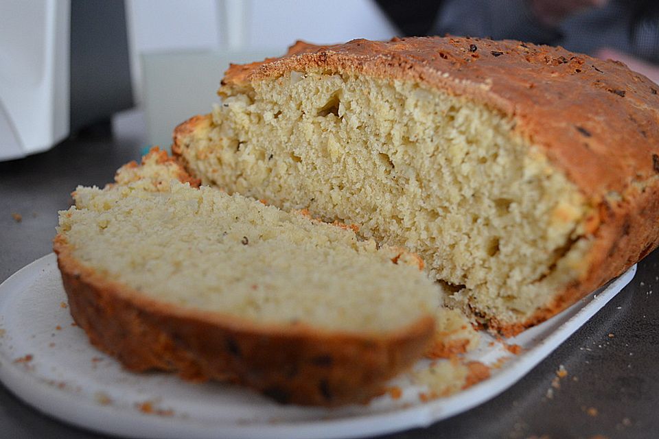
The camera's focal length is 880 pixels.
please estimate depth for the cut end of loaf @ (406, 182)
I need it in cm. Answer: I'd say 26.0 centimetres.
